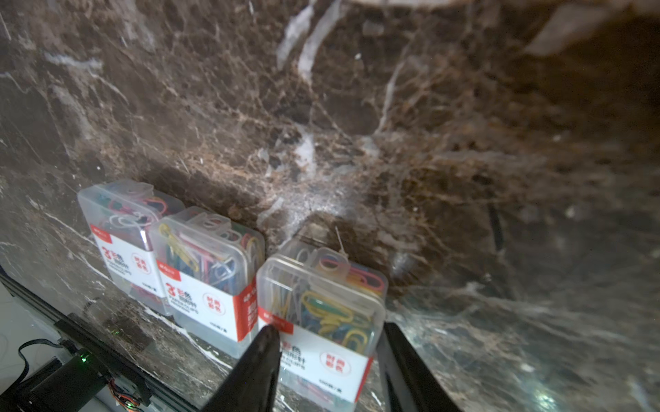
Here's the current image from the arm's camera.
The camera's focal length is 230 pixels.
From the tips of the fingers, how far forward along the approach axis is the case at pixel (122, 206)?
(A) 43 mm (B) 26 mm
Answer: A
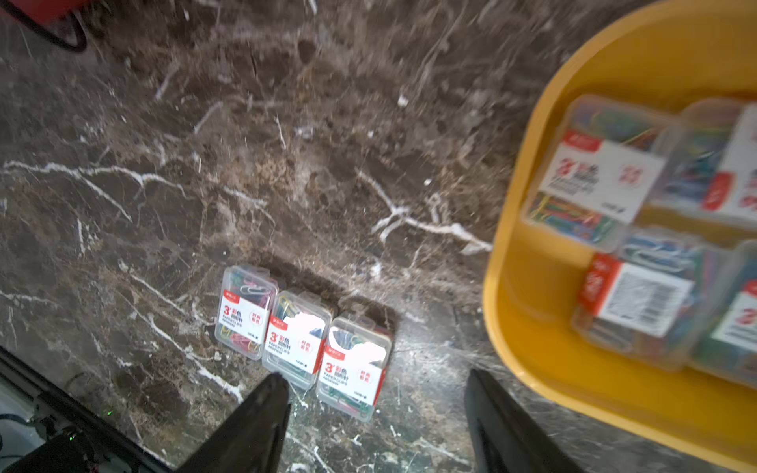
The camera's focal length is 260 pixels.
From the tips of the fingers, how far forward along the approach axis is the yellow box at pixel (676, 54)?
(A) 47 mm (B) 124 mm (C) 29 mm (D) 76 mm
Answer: D
